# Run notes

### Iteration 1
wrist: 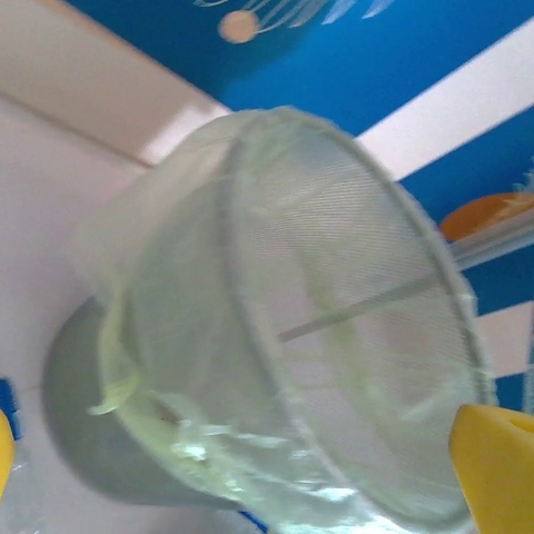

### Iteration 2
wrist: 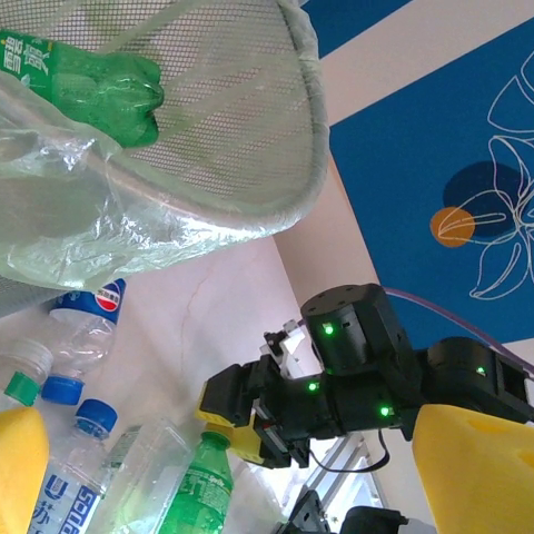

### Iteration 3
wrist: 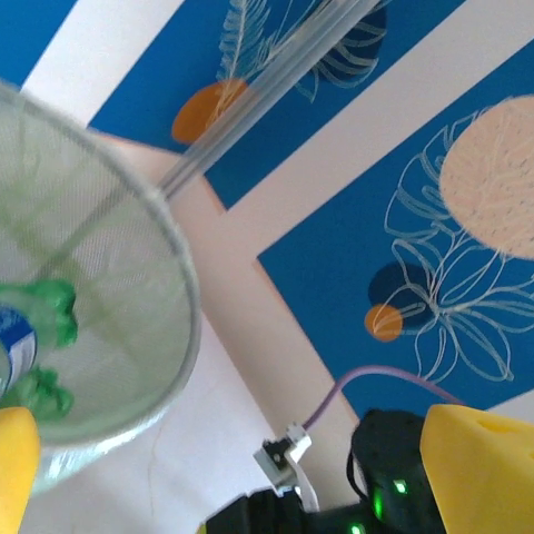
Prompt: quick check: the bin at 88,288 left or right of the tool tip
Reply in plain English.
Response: From the hand's current position, the bin at 88,288 is to the left.

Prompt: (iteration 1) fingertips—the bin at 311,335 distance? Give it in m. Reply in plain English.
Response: Measured at the fingertips, my distance to the bin at 311,335 is 0.357 m.

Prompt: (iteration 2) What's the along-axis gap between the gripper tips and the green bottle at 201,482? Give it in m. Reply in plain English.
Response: The axial distance from the jaws to the green bottle at 201,482 is 0.203 m.

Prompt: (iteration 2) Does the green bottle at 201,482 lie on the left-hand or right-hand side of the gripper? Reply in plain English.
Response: Relative to the end effector, the green bottle at 201,482 falls on the left.

